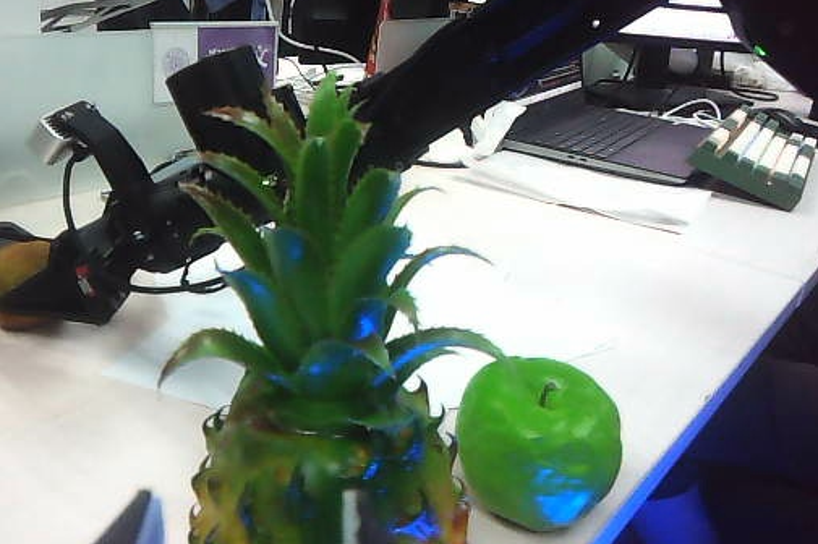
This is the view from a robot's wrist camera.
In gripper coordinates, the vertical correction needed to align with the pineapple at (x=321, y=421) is 3 in down.
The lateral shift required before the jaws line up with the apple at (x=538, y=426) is 4 in right.
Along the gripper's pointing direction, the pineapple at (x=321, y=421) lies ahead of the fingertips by 4 in.
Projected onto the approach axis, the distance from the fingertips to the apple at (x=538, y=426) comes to 7 in.
